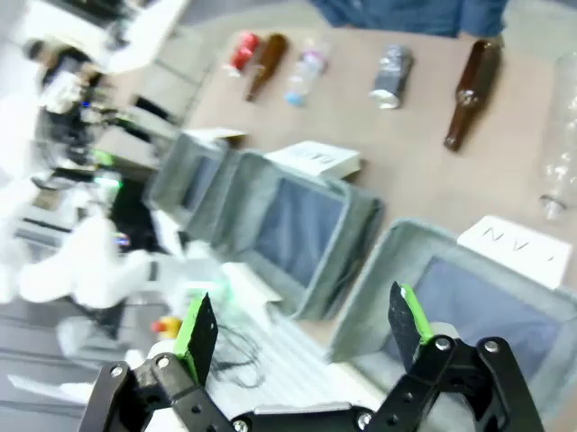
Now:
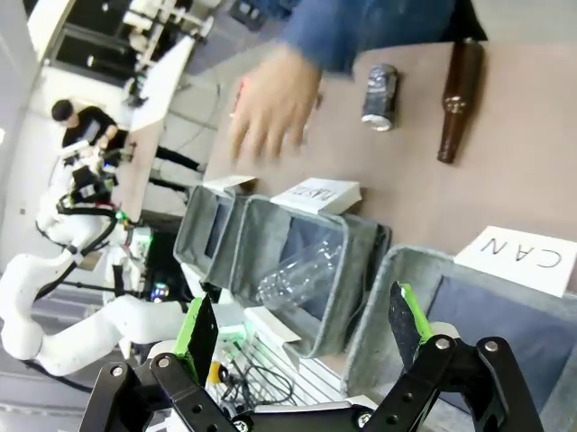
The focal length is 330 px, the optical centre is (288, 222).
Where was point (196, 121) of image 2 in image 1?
[174, 72]
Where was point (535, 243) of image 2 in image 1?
[530, 238]
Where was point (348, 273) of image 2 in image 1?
[343, 238]
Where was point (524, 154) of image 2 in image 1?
[525, 156]
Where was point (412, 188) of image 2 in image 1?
[412, 167]
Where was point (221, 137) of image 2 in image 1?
[211, 88]
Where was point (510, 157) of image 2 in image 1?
[512, 156]
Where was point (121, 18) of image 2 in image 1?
out of view
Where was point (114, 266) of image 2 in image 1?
[78, 209]
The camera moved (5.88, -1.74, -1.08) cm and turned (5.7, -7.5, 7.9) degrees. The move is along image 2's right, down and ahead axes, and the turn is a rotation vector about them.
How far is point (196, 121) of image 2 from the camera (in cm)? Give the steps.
In image 1: (174, 72)
Lens distortion: too large to triangulate
Estimated depth ≈ 304.6 cm
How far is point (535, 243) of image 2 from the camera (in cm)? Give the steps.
In image 1: (530, 238)
Lens distortion: too large to triangulate
Estimated depth ≈ 29.6 cm
